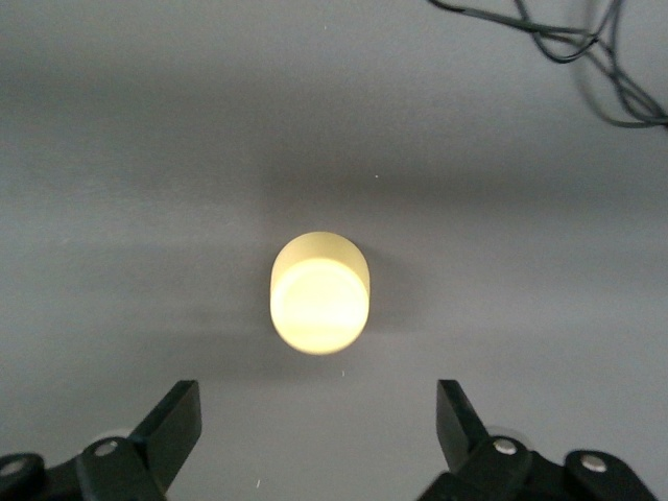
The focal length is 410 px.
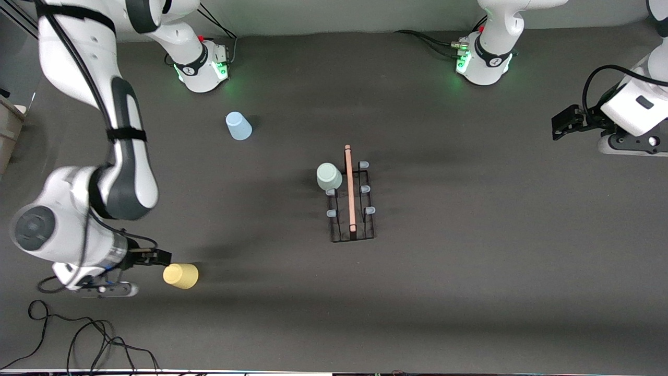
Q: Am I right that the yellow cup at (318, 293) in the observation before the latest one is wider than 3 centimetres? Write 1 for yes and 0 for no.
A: 1
